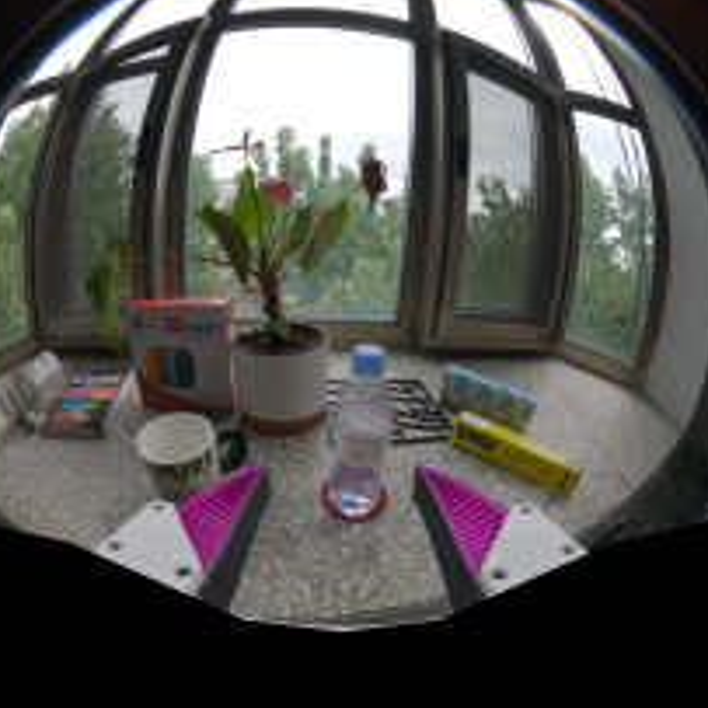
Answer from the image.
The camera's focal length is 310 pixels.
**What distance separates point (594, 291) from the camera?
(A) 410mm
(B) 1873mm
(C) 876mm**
(C)

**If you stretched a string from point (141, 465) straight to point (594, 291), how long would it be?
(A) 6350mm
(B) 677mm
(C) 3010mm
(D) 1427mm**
(D)

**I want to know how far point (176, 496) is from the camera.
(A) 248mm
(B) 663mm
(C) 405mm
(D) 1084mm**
(A)

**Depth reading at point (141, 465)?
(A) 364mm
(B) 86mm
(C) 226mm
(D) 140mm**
(A)

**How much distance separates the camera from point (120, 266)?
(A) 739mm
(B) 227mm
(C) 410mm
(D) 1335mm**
(C)

